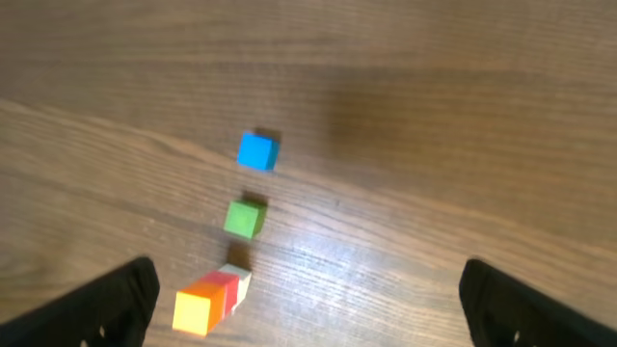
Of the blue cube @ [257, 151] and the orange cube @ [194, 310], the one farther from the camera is the blue cube.
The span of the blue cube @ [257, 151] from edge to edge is 4 centimeters.
